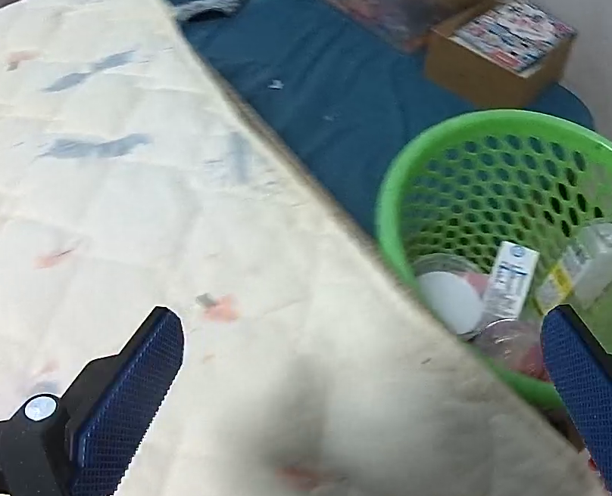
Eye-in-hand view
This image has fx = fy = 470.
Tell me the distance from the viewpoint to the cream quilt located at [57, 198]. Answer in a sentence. I'd estimate 27.8 cm.
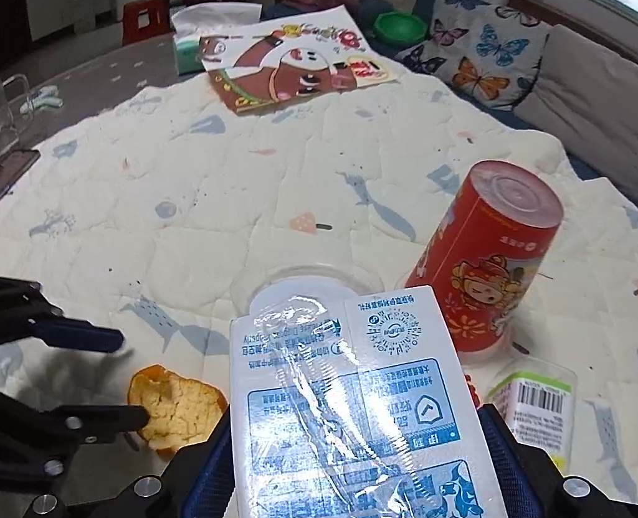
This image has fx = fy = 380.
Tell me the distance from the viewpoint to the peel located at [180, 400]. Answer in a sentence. I'd estimate 20.9 cm.
